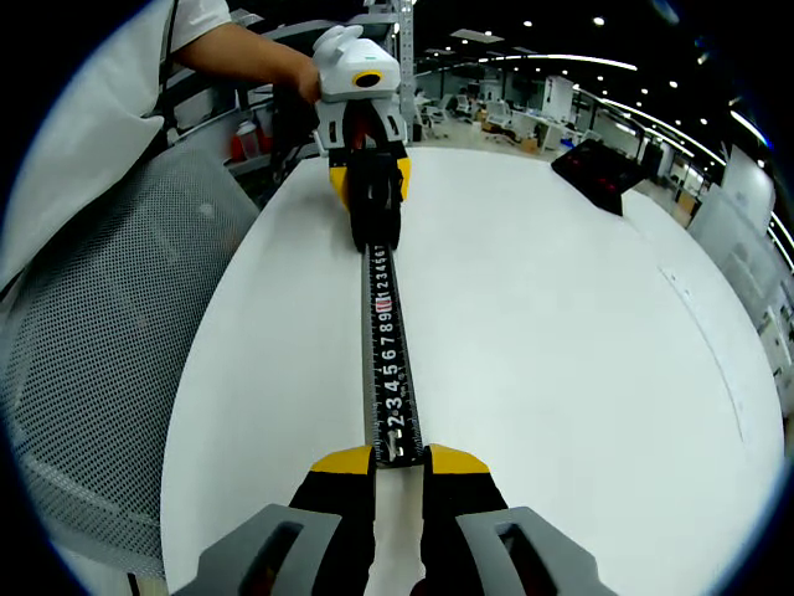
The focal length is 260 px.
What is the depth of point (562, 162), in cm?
45.2
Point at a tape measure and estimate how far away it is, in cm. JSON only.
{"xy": [395, 435], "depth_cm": 11.7}
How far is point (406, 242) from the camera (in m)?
0.241
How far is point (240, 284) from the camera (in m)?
0.211
